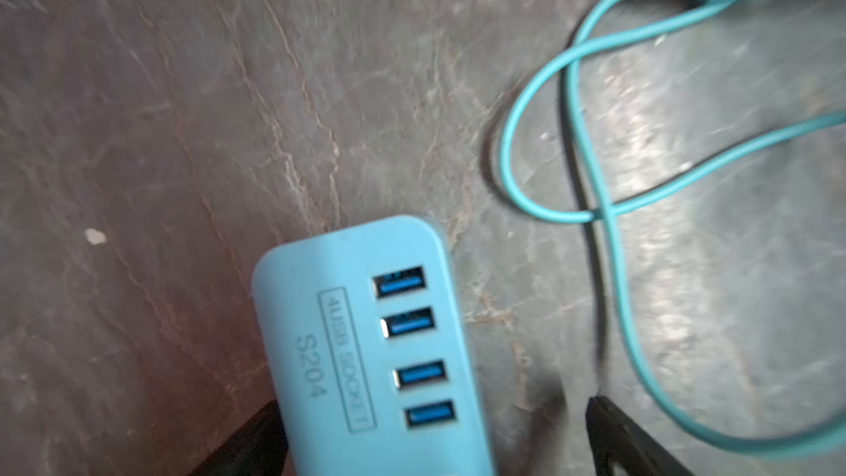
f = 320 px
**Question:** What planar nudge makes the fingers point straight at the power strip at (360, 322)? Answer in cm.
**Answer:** left 1.9, up 3.5

